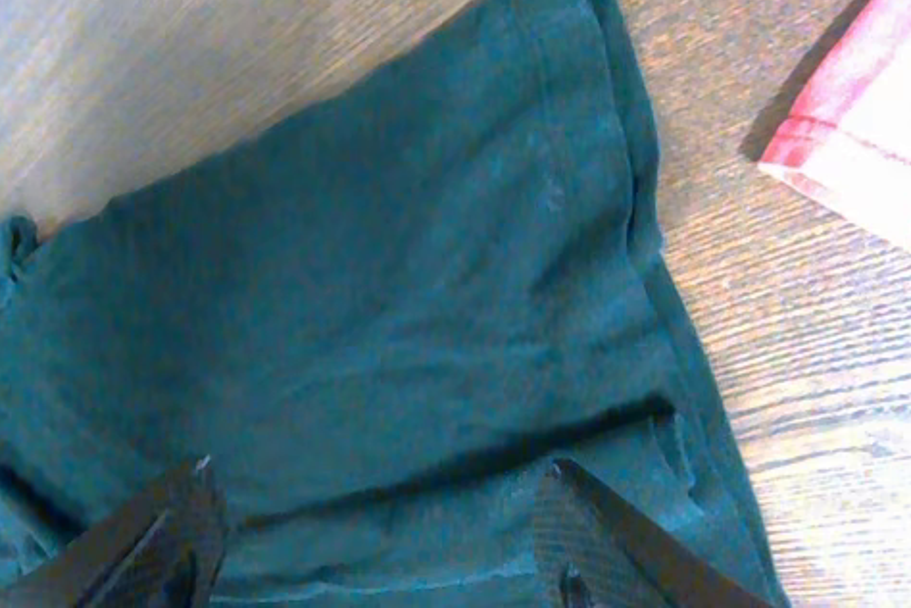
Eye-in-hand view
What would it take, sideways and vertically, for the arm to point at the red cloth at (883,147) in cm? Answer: Right by 13.8 cm, then up by 2.9 cm.
